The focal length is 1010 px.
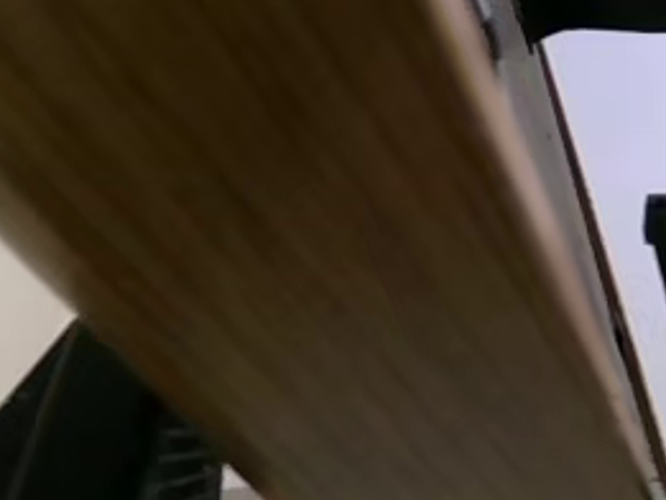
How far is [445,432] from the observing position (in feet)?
0.222

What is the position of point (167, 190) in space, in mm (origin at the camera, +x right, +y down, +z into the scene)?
(-10, -4, 58)

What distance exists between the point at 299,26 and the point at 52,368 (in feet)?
0.117

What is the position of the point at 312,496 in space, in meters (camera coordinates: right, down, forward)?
(-0.001, 0.017, 0.072)

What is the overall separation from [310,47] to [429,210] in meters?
0.012

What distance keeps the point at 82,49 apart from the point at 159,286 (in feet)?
0.050

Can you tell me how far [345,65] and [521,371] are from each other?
0.023 meters

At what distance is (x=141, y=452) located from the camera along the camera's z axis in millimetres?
67

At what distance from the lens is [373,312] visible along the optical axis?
0.199 ft

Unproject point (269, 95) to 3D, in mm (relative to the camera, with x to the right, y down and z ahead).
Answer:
(-4, -9, 55)

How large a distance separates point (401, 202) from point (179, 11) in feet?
0.054

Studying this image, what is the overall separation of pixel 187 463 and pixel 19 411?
0.012 metres

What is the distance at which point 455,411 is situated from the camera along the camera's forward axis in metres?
0.066

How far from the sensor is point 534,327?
2.44 inches

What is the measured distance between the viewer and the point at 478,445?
6.9cm

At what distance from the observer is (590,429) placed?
0.069 m

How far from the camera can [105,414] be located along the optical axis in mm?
69

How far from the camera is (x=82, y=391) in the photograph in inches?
2.81
